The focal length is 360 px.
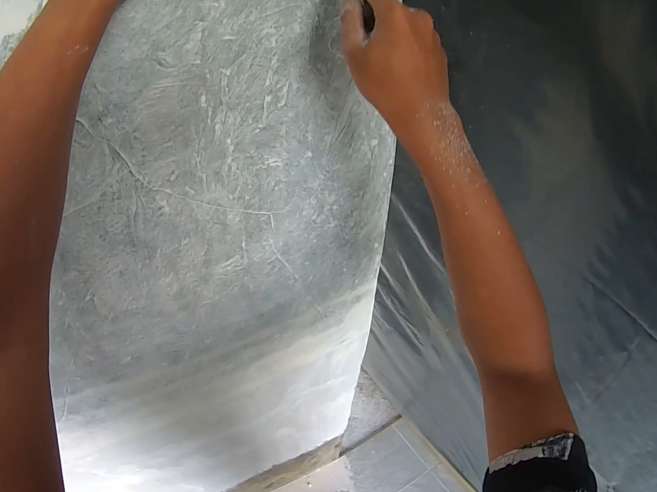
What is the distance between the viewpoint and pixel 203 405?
55.2cm

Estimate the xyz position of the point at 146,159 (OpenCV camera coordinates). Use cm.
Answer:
(-16.2, -7.8, 28.4)

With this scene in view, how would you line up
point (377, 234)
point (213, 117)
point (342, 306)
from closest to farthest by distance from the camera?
point (213, 117)
point (377, 234)
point (342, 306)

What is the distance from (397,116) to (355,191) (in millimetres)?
216

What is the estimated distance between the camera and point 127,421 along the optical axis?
0.47 m

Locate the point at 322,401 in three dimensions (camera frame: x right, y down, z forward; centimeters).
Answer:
(-0.7, 37.9, 81.0)

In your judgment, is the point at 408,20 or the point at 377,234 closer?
the point at 408,20

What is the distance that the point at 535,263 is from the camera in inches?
18.09

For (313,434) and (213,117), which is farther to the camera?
(313,434)

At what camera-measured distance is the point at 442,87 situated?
249 mm

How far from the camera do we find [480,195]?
24.9 centimetres

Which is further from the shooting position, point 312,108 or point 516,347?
point 312,108

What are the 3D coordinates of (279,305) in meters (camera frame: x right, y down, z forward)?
(-0.069, 0.085, 0.504)

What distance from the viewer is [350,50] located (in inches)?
9.46

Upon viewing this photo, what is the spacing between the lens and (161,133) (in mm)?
280

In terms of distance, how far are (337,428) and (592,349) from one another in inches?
33.60

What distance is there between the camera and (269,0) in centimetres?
26.2

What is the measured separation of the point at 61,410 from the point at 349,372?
1.971ft

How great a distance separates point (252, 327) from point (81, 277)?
259mm

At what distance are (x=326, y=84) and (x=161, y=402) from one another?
0.52 meters

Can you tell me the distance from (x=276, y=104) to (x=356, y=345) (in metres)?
0.53

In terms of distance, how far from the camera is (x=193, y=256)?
0.38 metres

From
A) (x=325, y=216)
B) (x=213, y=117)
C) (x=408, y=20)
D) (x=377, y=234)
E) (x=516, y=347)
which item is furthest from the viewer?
(x=377, y=234)
